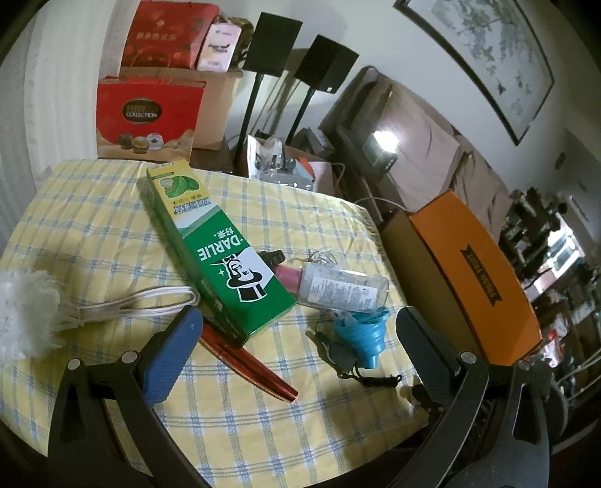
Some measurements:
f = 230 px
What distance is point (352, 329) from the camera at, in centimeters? About 21.8 cm.
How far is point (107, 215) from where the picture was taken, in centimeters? 21.0 cm from the camera.
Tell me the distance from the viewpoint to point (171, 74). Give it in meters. Around 0.429 m.
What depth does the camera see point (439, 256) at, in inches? Around 11.8 in.
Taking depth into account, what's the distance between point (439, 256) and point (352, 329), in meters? 0.189 m or so.
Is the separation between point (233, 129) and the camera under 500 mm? no
